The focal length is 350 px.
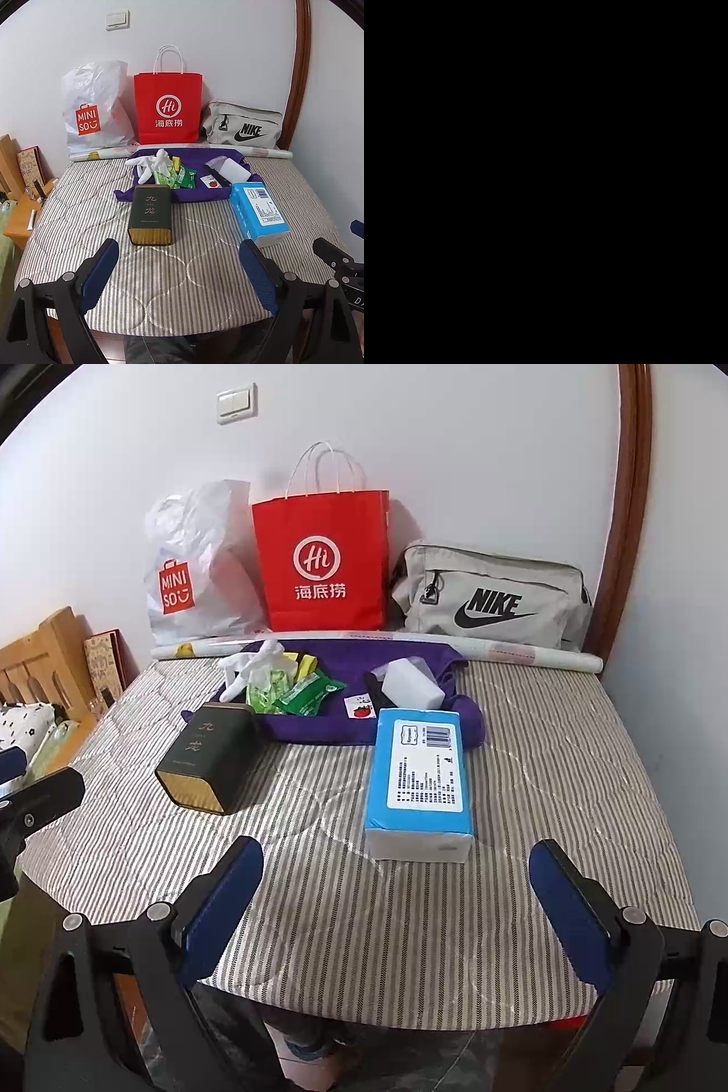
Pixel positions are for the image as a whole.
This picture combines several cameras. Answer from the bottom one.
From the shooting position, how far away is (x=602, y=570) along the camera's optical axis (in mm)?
580

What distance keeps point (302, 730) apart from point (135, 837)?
0.813 feet

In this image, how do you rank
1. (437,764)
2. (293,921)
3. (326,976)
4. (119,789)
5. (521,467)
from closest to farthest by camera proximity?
(326,976) → (293,921) → (437,764) → (119,789) → (521,467)

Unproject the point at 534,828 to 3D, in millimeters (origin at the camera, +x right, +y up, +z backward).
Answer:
(176, -104, -318)

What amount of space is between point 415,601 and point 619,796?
455 mm

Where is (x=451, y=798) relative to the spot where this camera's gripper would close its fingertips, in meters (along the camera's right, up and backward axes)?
(0.061, -0.018, -0.158)

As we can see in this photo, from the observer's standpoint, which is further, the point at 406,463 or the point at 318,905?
the point at 406,463

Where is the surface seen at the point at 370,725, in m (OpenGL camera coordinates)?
(0.007, 0.004, -0.404)

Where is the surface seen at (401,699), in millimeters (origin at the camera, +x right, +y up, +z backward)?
(47, 37, -440)

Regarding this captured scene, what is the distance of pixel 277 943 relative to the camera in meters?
0.25

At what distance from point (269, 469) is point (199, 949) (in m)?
0.76

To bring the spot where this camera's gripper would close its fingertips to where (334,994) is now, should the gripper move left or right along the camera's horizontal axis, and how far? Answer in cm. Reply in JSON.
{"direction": "left", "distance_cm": 4.3}

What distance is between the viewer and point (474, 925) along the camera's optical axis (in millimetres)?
251

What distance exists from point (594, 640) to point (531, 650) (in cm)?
28.6

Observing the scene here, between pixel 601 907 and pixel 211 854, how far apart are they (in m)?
0.35

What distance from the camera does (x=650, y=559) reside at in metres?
0.44

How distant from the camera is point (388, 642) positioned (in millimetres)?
552

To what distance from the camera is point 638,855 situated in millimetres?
274

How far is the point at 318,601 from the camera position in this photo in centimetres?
61.2

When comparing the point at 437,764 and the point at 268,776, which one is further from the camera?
the point at 268,776

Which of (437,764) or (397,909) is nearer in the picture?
(397,909)

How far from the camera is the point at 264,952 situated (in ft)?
0.79

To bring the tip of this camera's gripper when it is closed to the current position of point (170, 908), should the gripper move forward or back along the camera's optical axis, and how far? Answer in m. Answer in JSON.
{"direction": "back", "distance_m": 0.058}

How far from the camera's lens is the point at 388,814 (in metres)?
0.28

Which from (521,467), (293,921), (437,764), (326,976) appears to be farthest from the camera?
(521,467)

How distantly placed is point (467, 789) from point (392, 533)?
0.56 meters

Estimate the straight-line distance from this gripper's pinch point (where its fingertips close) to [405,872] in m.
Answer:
0.19
